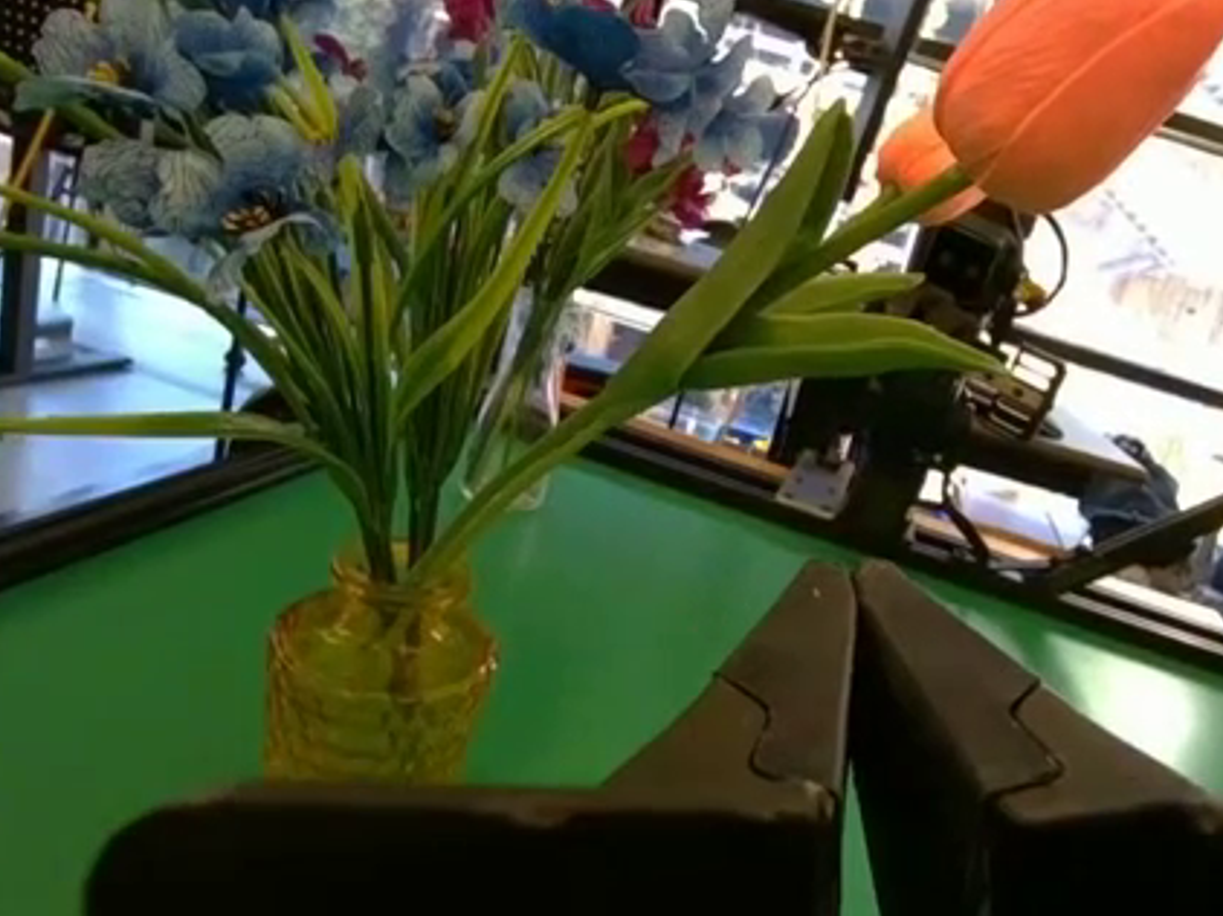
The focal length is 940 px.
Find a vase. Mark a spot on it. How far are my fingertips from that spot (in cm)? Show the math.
Where the fingertips would meet: at (841, 602), depth ≈ 11.0 cm
Vase: at (381, 647), depth ≈ 31.3 cm
Ahead = object depth − fingertip depth = 31.3 − 11.0 = 20.3 cm
Right of the fingertips ≈ -13.5 cm
Down from the fingertips ≈ 5.1 cm
Total distance = √(ahead² + right² + down²) = √(20.3² + (-13.5)² + 5.1²) = 24.9 cm
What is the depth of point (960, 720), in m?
0.067
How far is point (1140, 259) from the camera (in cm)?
347.6
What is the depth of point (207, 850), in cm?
3.5
